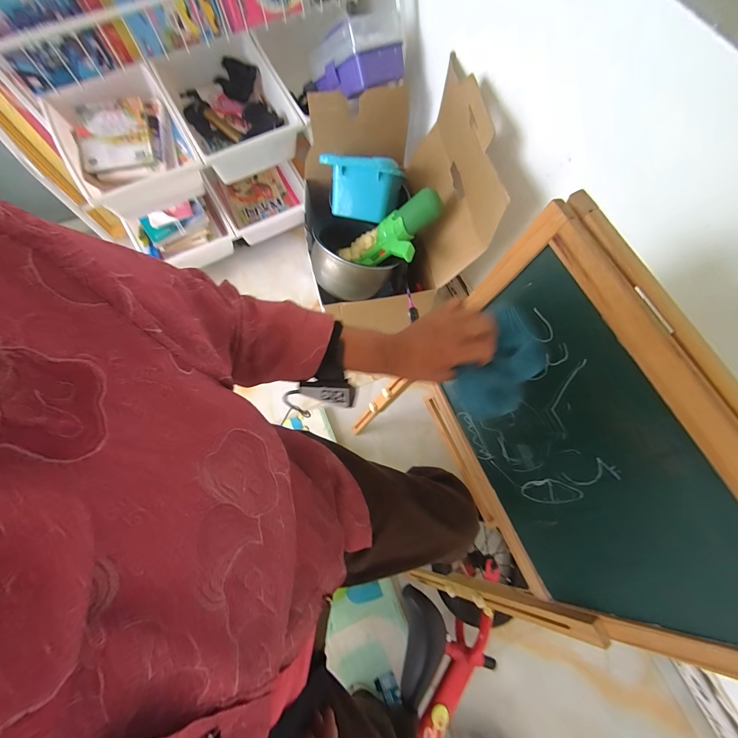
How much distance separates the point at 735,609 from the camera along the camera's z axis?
0.286m

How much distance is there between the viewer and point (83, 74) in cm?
68.7

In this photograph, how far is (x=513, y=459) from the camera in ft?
1.501

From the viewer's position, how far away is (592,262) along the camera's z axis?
0.291m

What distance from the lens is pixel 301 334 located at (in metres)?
0.363

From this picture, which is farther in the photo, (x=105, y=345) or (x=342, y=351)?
(x=342, y=351)

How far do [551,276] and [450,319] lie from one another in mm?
111

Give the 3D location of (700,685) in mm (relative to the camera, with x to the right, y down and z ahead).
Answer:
(781, 746, 762)

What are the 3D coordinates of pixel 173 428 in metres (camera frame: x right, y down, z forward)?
(-0.123, 0.038, 0.203)

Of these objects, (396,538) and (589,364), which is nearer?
(589,364)

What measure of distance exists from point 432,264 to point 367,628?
101.2cm

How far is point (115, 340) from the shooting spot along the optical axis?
17.1 centimetres

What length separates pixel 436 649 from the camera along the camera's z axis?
719 mm

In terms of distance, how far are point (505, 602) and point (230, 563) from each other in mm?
510

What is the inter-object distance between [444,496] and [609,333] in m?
0.314

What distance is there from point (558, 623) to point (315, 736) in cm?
32.8

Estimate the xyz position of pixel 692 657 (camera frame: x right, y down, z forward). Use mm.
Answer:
(303, 271, 304)

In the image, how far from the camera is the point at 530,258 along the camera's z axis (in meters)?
0.347

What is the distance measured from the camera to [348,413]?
1078mm

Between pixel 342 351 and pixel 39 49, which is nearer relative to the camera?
pixel 342 351

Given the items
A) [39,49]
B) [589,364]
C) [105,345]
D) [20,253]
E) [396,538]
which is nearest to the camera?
[20,253]

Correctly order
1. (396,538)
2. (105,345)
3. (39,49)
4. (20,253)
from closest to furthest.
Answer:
(20,253) < (105,345) < (396,538) < (39,49)

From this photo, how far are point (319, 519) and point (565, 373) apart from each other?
320mm
